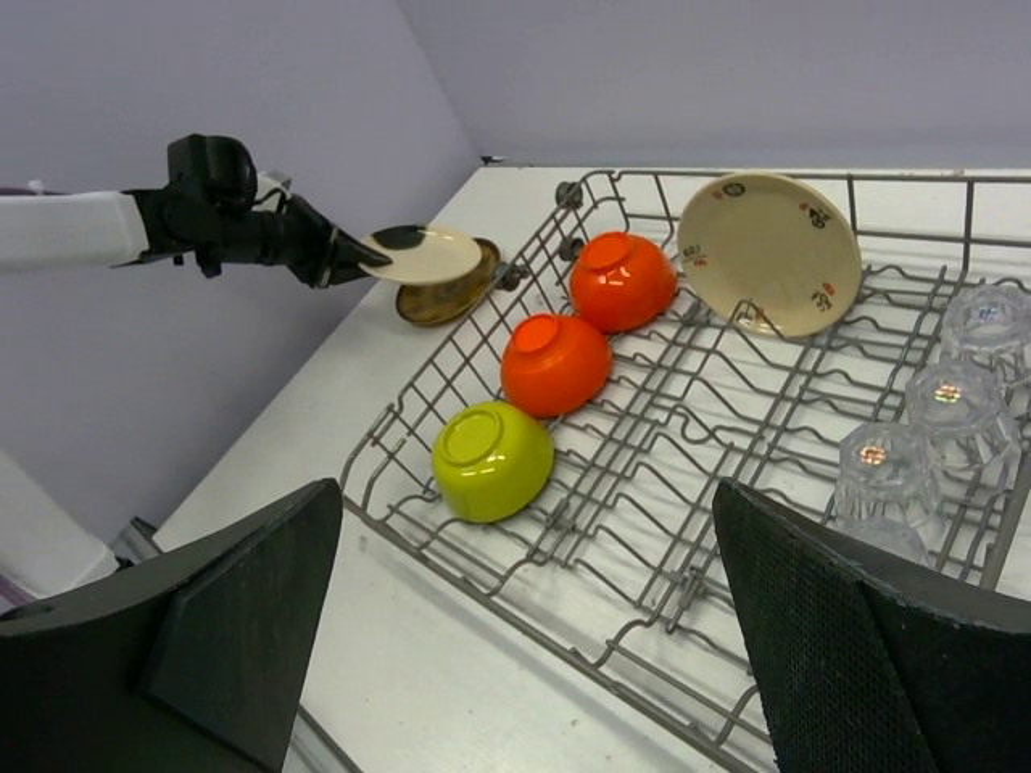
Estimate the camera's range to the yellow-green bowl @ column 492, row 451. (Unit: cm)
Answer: Close to 52.7 centimeters.
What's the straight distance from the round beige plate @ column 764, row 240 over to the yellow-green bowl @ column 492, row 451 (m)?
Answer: Around 0.280 meters.
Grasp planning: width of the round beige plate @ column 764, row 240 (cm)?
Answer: Probably around 14.8 centimeters.
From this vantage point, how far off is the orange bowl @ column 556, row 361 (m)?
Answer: 0.568 meters from the camera.
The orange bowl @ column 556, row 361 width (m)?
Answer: Maybe 0.102 meters.
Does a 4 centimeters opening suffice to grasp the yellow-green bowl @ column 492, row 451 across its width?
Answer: No
